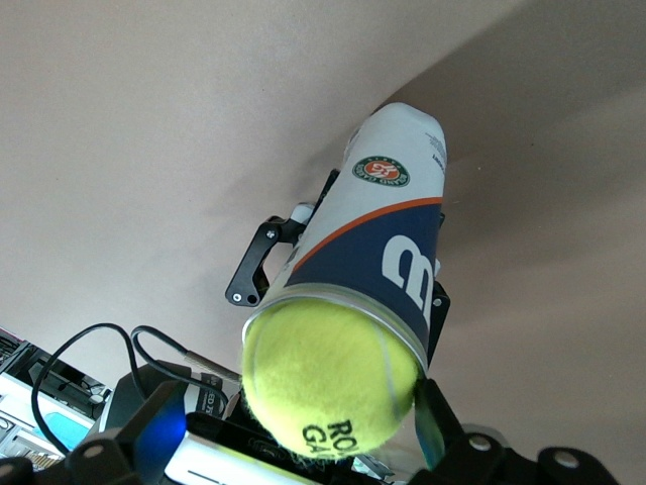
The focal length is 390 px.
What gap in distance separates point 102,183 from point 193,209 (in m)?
0.114

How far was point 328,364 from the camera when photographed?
5.22 inches

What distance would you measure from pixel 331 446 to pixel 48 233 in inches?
23.35

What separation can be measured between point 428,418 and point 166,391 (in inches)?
3.59

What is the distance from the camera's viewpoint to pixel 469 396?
0.529m

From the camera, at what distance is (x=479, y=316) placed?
42.4 centimetres

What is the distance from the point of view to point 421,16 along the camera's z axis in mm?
247

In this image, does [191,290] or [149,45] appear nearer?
[149,45]

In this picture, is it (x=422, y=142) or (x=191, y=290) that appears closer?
(x=422, y=142)

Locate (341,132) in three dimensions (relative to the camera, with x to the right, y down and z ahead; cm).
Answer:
(1.3, -9.1, 31.9)

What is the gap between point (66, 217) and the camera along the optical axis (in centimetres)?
51.4

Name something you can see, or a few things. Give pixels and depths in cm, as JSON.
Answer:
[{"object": "can", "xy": [369, 264], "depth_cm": 15.6}, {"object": "ball", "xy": [329, 380], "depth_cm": 13.1}]

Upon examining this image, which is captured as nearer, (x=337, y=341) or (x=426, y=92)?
(x=337, y=341)

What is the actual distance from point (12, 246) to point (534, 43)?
749 millimetres

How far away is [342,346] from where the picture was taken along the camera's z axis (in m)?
0.135

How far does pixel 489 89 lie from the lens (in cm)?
26.4

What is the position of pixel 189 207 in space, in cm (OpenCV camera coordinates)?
(-14.8, -4.0, 42.5)

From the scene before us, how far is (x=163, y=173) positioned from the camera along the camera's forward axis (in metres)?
0.401
